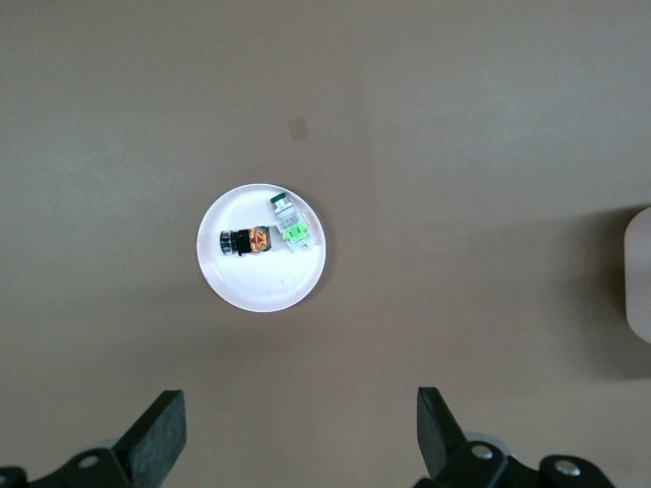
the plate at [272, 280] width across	7.3 in.
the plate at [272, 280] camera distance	22.9 in.
